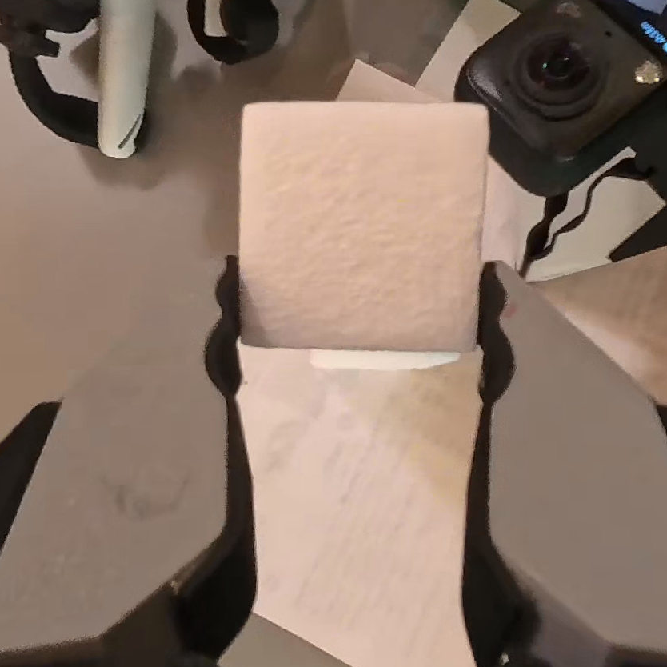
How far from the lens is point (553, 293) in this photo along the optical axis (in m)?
0.327

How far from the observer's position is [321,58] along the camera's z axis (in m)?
0.353

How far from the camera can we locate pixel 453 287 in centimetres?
12.6

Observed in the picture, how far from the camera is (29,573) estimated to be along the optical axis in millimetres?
71

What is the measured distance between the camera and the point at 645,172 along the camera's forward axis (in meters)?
0.234

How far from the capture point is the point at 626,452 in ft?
0.270

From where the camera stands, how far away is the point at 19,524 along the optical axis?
0.076 m

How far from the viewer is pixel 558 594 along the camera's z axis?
66 millimetres

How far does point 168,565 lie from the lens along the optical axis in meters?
0.071
